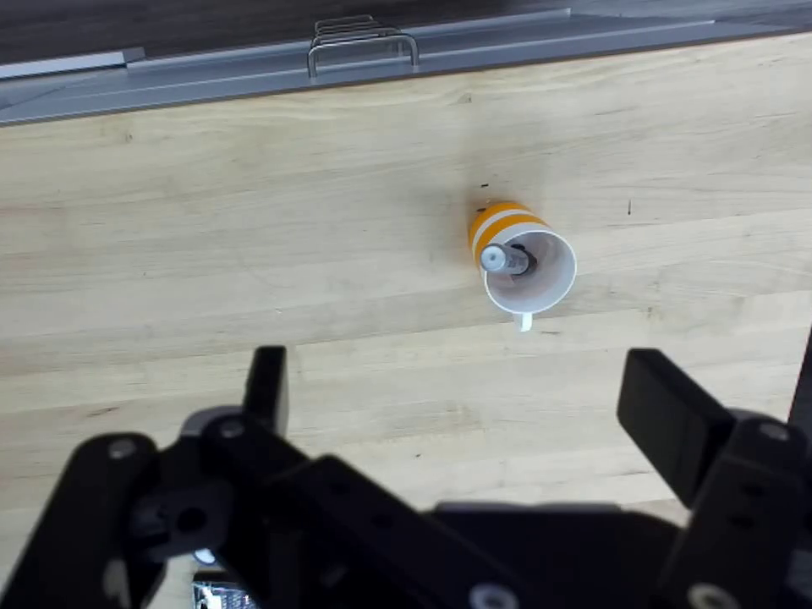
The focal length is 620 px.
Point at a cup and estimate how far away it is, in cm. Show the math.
Location: (543, 292)
Edge pixels: (473, 219), (560, 300)
Apparent size = √((560 - 473)² + (300 - 219)²) = 119 px
Actual size ≈ 10.1 cm
Distance = focal length · actual size / apparent size = 620 · 10.1 / 119 = 52.6 cm
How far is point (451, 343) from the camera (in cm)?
61.1
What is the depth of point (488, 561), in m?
0.075
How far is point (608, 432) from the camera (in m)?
0.665
